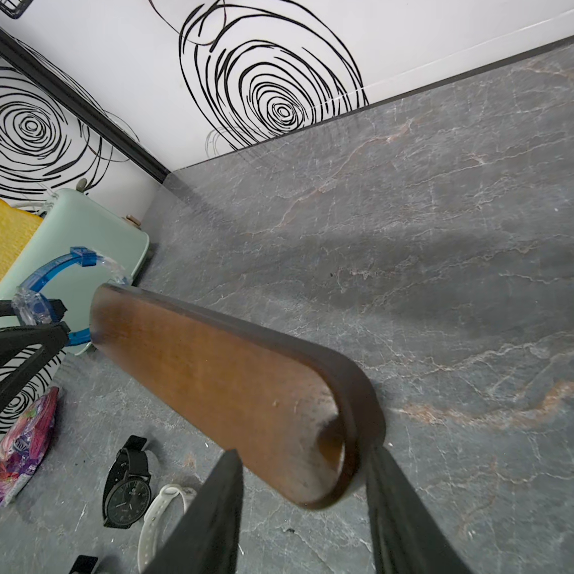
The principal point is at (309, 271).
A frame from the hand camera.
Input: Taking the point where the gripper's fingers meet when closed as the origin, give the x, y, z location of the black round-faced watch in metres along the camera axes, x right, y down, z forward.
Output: -0.174, 0.148, 0.240
